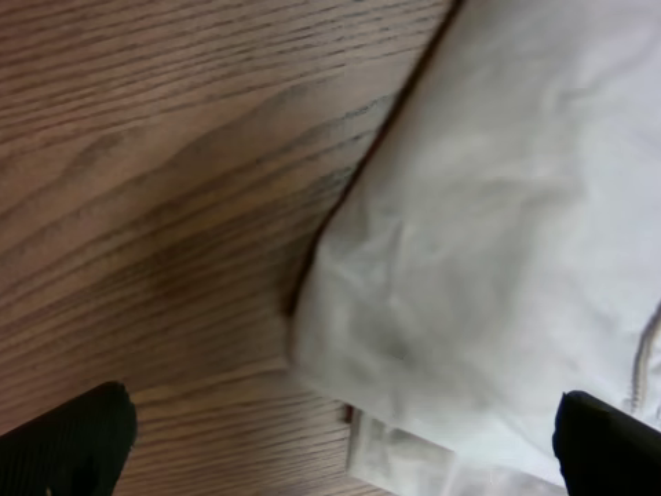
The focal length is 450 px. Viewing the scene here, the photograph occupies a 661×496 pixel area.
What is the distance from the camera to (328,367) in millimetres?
223

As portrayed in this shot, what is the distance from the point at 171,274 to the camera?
0.21 meters

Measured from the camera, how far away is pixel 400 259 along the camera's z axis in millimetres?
211

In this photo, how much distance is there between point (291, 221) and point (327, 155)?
34mm

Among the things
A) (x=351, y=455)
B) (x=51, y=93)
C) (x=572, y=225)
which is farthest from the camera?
(x=351, y=455)

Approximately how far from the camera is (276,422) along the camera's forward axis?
229mm

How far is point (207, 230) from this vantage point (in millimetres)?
204

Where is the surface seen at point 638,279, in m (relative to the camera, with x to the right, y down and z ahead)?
(0.155, 0.016, 0.219)

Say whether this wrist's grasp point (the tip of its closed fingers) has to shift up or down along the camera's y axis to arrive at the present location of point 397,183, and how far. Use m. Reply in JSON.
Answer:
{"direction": "up", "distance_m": 0.063}

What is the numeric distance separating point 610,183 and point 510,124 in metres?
0.06

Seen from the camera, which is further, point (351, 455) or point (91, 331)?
point (351, 455)

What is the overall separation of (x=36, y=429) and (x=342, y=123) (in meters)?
0.16

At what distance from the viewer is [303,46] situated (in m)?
0.19

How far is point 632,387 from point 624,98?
151 mm

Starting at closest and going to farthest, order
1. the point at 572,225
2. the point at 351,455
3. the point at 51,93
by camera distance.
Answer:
the point at 51,93
the point at 572,225
the point at 351,455

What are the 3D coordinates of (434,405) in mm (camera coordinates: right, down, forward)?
(54, 82, 231)

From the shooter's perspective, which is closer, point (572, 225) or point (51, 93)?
point (51, 93)

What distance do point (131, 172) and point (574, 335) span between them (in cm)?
22.7

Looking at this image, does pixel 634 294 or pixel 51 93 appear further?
pixel 634 294

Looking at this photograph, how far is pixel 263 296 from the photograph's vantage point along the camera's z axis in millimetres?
212

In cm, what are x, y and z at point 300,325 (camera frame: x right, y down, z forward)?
(-1.4, 3.8, 21.7)

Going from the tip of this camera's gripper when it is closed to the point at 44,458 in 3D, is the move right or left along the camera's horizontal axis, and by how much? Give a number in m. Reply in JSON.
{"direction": "left", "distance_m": 0.046}

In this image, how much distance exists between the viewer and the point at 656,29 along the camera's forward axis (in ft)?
0.62

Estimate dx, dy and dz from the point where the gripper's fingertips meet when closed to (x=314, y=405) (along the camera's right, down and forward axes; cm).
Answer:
(-1.0, 4.6, 13.2)

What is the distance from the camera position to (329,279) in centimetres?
21.1

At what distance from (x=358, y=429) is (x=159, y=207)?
0.15 metres

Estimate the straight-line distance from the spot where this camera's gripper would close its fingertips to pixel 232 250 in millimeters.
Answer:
125
